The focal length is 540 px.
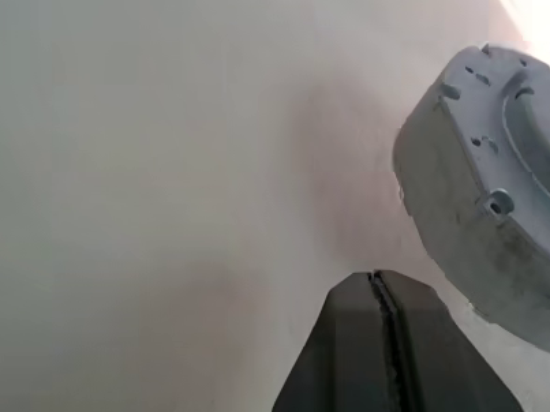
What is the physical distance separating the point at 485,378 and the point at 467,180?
0.062 metres

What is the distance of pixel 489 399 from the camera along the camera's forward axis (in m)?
0.062

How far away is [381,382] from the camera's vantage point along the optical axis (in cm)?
6.3

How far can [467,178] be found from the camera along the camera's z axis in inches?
4.65

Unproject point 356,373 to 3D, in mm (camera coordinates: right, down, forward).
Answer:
(10, 20, 64)

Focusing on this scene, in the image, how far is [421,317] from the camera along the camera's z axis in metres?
0.070

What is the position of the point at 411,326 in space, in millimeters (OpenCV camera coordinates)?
(18, 16, 69)

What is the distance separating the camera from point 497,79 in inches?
5.85

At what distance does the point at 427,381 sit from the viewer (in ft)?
0.204

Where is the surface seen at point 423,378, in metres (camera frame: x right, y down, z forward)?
(0.018, 0.021, 0.062)

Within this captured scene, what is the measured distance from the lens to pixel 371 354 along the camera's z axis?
2.61 inches

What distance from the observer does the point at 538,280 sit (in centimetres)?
11.1

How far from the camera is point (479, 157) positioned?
11.9 cm
